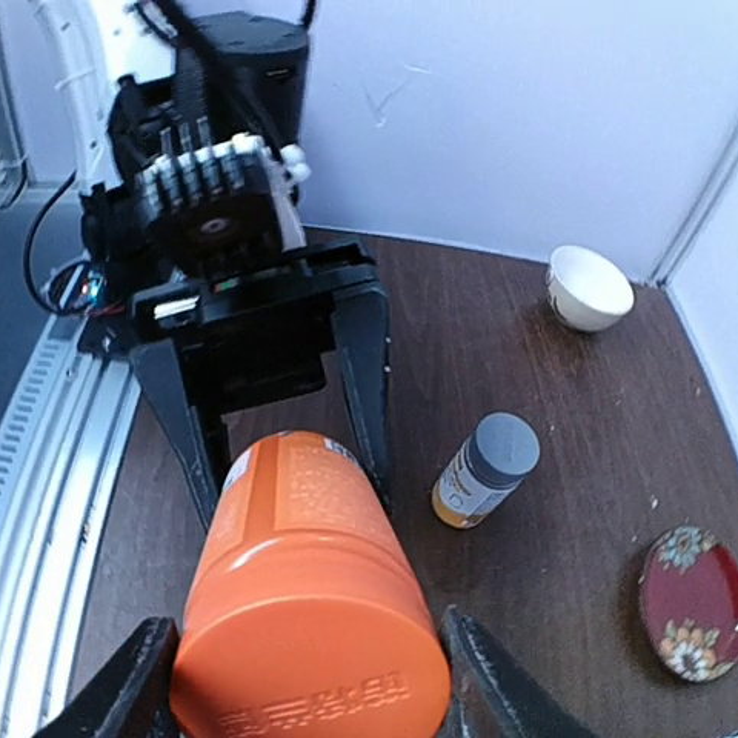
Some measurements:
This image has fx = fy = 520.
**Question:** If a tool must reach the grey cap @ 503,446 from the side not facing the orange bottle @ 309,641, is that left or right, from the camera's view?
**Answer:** right

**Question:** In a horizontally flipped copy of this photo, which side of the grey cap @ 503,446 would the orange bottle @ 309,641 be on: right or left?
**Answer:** right

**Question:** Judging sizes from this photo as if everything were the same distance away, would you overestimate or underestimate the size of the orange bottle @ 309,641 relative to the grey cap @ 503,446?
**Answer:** overestimate

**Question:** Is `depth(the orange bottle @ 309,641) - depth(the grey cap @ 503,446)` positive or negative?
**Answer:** negative

